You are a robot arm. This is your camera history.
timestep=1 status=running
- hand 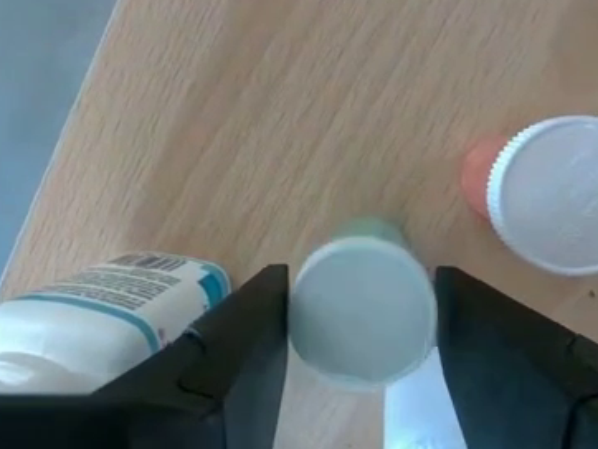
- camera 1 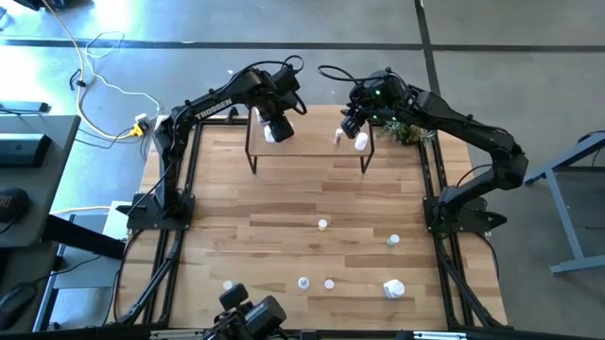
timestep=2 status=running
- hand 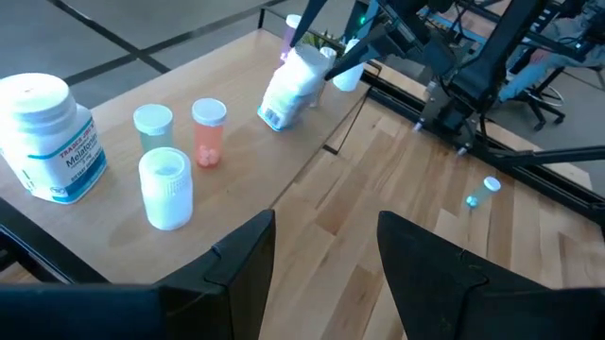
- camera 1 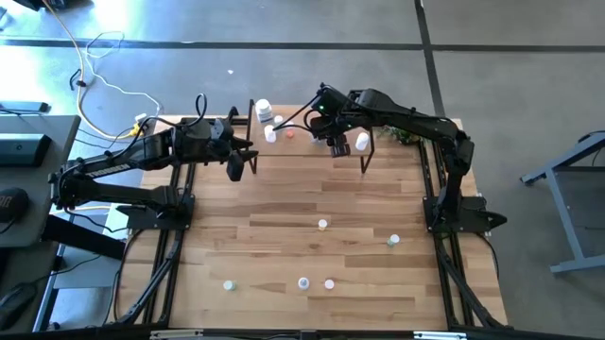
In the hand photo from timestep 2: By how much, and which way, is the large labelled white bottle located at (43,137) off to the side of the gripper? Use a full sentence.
Measured left/right from the fingertips, the large labelled white bottle located at (43,137) sits 169 mm to the left.
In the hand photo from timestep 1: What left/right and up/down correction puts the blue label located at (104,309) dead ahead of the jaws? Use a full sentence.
Centering the claw on the blue label located at (104,309) means moving it 53 mm to the left and 1 mm down.
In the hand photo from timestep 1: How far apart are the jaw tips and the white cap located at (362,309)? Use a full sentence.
The gap between the jaw tips and the white cap located at (362,309) is about 17 mm.
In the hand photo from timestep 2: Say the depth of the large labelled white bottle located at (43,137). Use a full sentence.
The range from the camera to the large labelled white bottle located at (43,137) is 184 mm.
